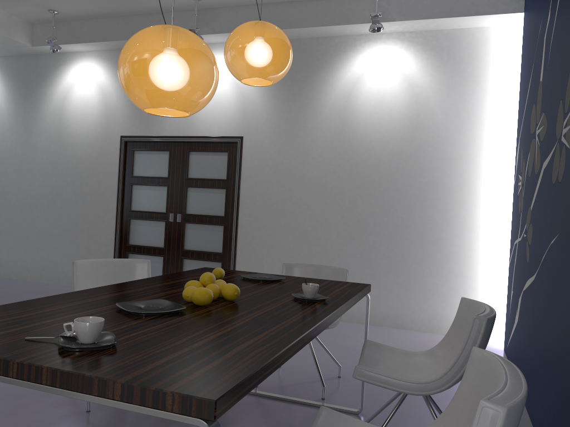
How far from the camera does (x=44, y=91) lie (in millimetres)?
6927

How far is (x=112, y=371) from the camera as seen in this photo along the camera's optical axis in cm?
119

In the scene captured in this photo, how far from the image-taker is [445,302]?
514 cm

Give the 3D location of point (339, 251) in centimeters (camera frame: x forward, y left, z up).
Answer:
(552, -61, -43)

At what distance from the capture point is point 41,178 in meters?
6.92

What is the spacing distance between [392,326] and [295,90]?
9.39ft

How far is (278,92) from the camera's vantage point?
579 centimetres

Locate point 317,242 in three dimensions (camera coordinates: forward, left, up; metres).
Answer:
(5.60, -0.36, -0.33)

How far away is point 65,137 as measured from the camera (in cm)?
679

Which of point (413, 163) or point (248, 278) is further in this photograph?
point (413, 163)

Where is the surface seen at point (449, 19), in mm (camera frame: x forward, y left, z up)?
(4919, -1639, 1938)

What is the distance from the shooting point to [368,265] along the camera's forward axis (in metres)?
5.41

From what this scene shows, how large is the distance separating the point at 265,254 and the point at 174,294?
3.56m

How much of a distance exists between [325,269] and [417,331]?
6.78ft

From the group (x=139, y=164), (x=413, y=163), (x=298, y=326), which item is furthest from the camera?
(x=139, y=164)

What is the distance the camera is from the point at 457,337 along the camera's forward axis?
8.13 feet

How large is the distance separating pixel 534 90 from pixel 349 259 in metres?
2.56

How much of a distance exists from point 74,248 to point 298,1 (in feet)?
14.2

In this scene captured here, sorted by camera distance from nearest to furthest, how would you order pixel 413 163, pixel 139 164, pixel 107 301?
pixel 107 301 → pixel 413 163 → pixel 139 164

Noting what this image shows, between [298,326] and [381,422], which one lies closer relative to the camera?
[298,326]

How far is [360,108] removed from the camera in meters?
5.47

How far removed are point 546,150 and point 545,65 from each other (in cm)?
64

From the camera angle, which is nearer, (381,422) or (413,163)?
(381,422)
